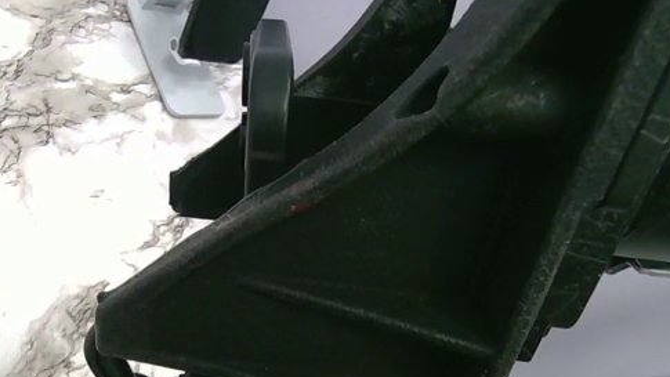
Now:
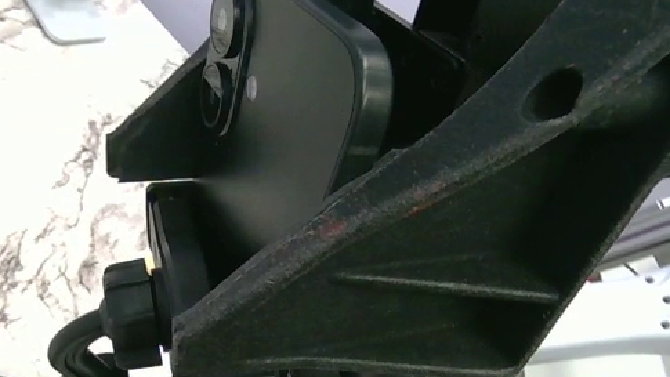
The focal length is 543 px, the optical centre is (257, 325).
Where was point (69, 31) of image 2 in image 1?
[187, 106]
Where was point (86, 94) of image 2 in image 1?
hidden
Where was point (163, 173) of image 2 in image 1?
moved
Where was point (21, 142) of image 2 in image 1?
[121, 203]
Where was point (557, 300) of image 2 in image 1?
moved
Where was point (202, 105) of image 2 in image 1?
moved
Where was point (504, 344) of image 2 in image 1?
moved
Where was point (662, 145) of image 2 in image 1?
moved
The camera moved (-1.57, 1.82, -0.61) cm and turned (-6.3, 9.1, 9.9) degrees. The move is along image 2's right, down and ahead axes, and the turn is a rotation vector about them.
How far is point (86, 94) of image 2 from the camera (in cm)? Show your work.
Same point in image 1: hidden, so can't triangulate
Estimated depth ≈ 43.3 cm
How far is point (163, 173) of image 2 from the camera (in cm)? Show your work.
Same point in image 1: it moved, so can't triangulate
Estimated depth ≈ 16.4 cm
